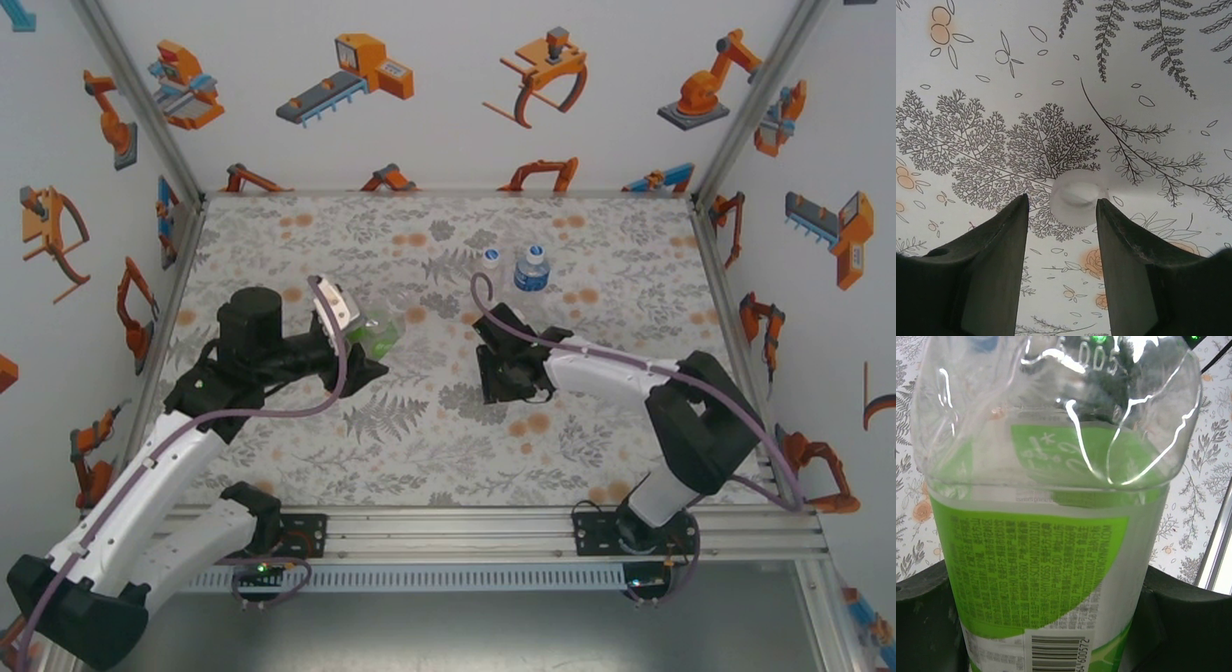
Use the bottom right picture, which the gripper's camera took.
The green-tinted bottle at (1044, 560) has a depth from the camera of 63 mm.
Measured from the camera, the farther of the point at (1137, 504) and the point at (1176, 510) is the point at (1176, 510).
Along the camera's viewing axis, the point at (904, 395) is 444 mm out.
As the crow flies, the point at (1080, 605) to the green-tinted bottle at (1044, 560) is 16 mm.
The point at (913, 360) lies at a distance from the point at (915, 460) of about 208 mm.
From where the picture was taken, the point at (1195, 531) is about 388 mm away.
